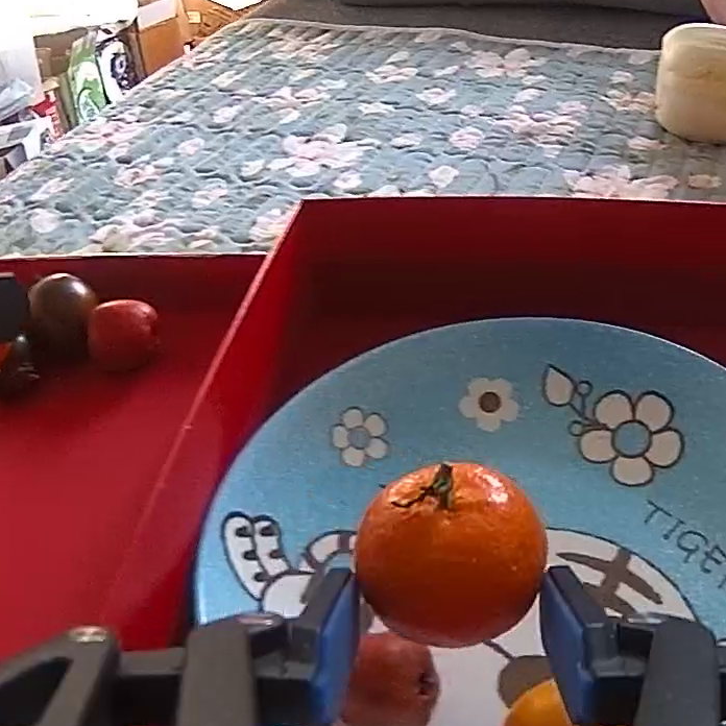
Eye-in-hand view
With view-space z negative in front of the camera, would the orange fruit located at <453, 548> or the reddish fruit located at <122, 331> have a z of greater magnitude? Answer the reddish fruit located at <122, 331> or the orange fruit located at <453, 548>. the reddish fruit
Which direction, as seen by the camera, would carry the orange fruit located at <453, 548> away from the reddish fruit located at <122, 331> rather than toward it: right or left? right
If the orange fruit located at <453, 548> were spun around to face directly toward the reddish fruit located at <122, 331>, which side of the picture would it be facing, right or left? left
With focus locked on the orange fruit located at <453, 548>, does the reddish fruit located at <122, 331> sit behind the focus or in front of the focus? behind the focus
